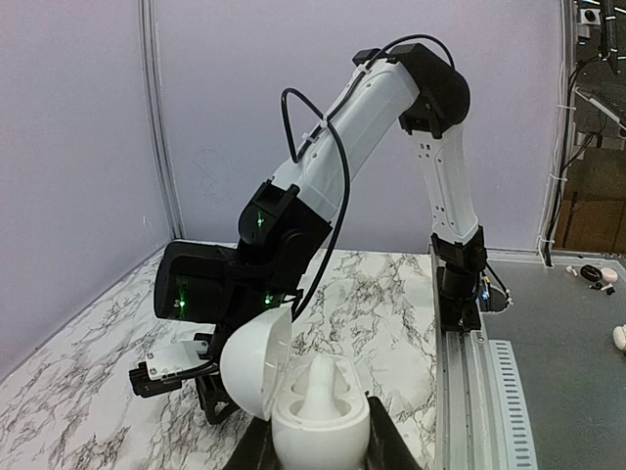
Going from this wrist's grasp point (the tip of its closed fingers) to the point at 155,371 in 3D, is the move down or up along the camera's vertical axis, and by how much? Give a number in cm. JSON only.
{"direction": "down", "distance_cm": 7.5}

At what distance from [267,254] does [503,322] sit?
1.435 feet

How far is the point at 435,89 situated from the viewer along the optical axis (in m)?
0.31

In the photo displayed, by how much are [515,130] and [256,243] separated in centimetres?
62.7

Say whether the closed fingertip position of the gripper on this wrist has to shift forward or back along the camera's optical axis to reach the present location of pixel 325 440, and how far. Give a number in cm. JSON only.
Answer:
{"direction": "back", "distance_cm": 3.0}

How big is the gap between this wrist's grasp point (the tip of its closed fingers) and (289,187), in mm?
219

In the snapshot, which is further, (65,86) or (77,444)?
(65,86)

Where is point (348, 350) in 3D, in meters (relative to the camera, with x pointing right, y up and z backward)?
(0.045, -0.163, -0.478)

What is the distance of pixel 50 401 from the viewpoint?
1.183 ft

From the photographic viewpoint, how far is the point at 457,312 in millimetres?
514

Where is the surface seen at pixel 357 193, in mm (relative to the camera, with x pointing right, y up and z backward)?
(91, 114, -776)

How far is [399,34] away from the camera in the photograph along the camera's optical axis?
1.947ft

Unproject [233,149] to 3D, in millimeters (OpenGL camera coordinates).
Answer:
(-222, 238, -814)

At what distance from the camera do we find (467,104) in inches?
13.37

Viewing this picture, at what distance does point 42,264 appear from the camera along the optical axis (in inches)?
20.37

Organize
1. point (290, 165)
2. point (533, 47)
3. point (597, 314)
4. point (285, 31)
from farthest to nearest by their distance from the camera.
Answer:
point (285, 31) → point (533, 47) → point (597, 314) → point (290, 165)

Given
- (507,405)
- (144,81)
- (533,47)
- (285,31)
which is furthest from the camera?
(144,81)

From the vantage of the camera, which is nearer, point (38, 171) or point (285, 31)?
point (38, 171)

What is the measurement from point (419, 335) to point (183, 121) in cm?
78.2

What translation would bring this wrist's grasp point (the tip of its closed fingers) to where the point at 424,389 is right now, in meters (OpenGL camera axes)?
(0.139, -0.143, -0.302)

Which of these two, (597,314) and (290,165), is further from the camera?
(597,314)

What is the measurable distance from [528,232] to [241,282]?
0.70m

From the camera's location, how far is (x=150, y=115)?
2.620ft

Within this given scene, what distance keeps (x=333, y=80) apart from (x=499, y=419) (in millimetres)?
704

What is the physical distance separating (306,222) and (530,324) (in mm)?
450

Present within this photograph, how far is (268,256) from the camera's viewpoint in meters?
0.29

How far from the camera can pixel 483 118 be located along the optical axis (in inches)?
24.20
